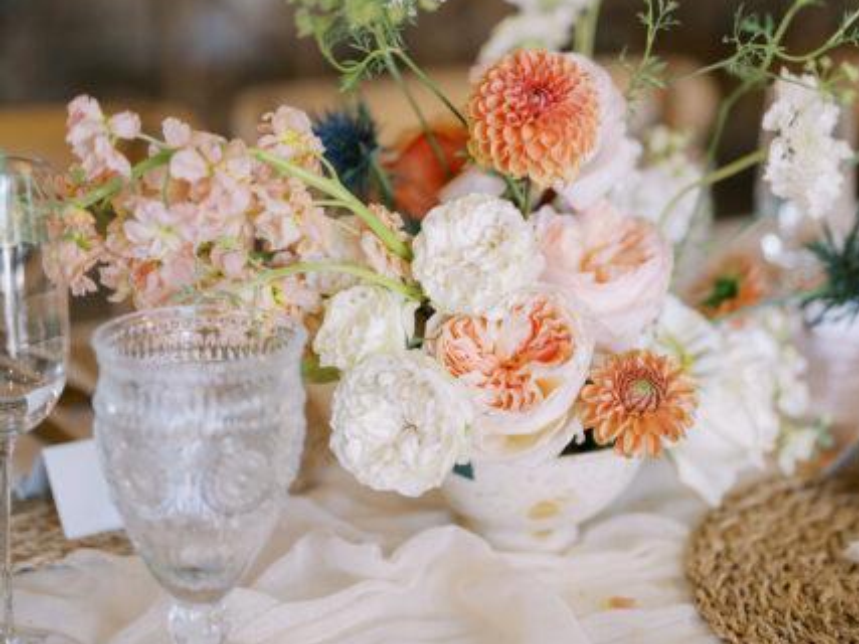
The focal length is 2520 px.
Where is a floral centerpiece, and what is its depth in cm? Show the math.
Location: (489, 218)
Edge pixels: (71, 186), (819, 218)
Size in the image = √((819 − 71)² + (218 − 186)²) = 749 px
Real size ≈ 34.7 cm
Depth = focal length × real size ÷ size in the image = 2520 × 34.7 ÷ 749 = 116.7 cm
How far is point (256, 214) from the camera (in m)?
1.147
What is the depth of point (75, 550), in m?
1.241
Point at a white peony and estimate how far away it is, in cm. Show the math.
Location: (737, 407)
Edge pixels: (701, 496), (773, 318)
Size in the image = √((773 − 701)² + (496 − 318)²) = 192 px
Real size ≈ 9.5 cm
Depth = focal length × real size ÷ size in the image = 2520 × 9.5 ÷ 192 = 124.7 cm
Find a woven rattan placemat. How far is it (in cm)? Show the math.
Location: (51, 538)
Edge pixels: (11, 532), (131, 546)
Size in the image = √((131 − 11)² + (546 − 532)²) = 121 px
Real size ≈ 6.1 cm
Depth = focal length × real size ÷ size in the image = 2520 × 6.1 ÷ 121 = 127.0 cm
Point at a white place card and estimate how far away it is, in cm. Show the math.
Location: (79, 490)
Edge pixels: (63, 441), (95, 534)
Size in the image = √((95 − 63)² + (534 − 441)²) = 98 px
Real size ≈ 4.9 cm
Depth = focal length × real size ÷ size in the image = 2520 × 4.9 ÷ 98 = 126.0 cm
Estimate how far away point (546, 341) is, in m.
1.136
